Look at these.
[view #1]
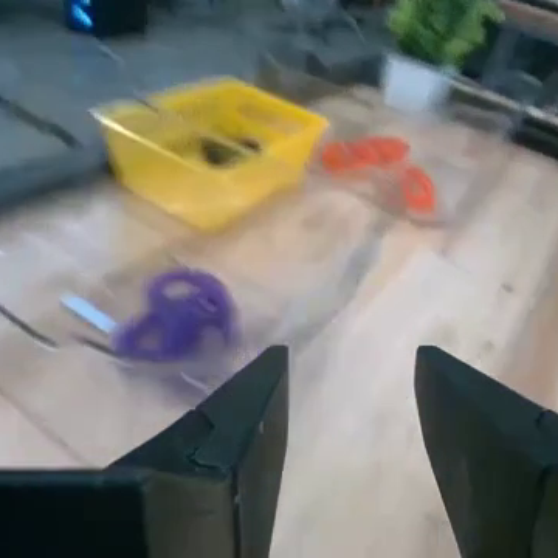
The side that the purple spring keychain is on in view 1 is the left.
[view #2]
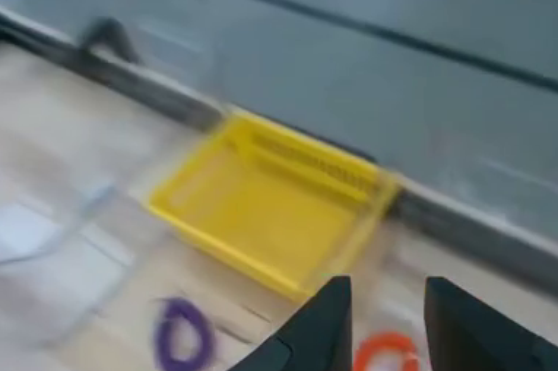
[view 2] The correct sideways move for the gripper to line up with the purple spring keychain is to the left.
